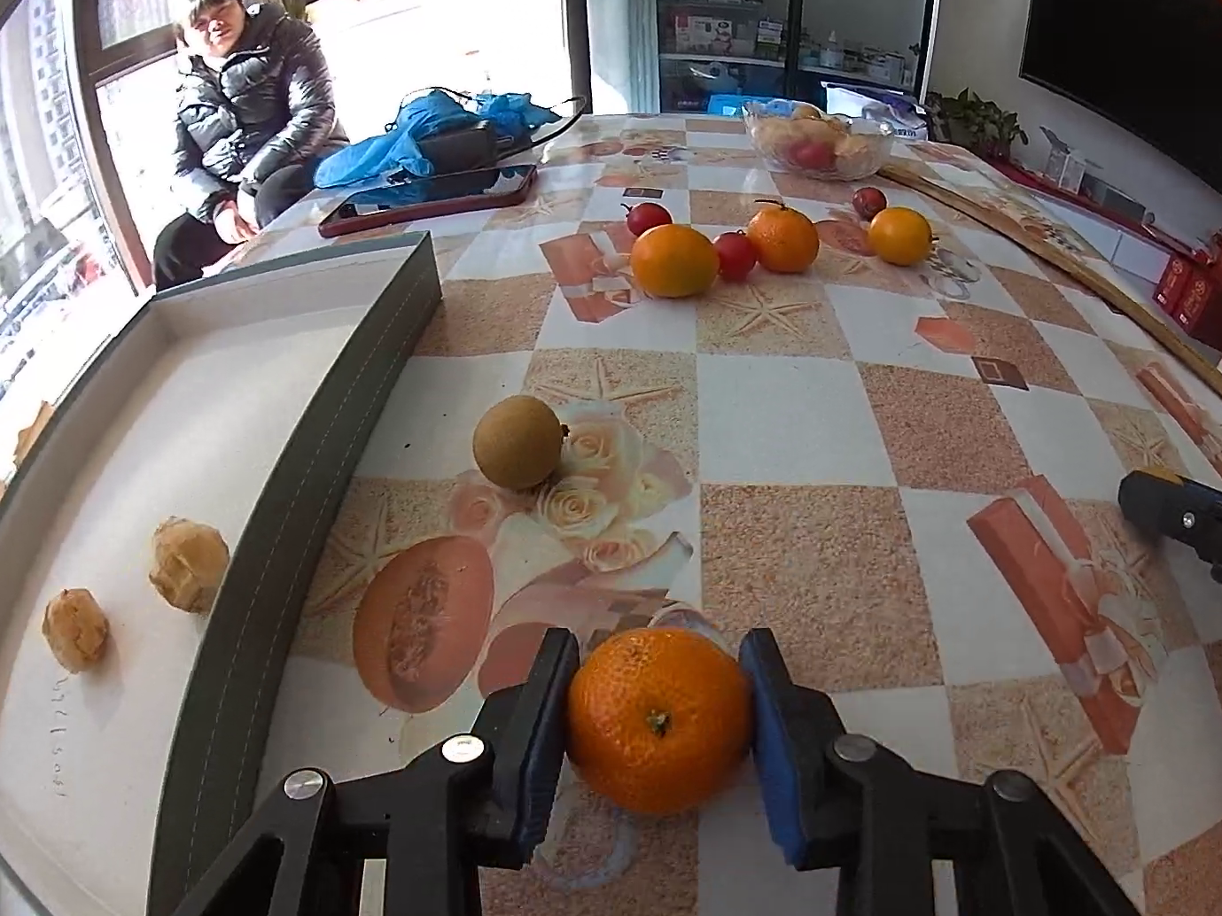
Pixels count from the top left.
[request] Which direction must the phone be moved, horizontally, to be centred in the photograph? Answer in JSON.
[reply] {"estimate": "right"}
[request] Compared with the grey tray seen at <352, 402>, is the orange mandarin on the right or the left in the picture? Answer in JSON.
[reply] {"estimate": "right"}
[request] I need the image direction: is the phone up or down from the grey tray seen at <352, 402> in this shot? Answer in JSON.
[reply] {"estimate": "up"}
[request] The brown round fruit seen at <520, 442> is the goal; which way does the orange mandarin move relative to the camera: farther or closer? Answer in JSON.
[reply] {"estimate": "farther"}
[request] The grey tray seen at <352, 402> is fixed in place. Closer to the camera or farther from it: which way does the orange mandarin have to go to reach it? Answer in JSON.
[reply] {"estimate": "farther"}
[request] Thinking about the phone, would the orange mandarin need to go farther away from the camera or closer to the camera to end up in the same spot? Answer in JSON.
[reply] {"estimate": "farther"}
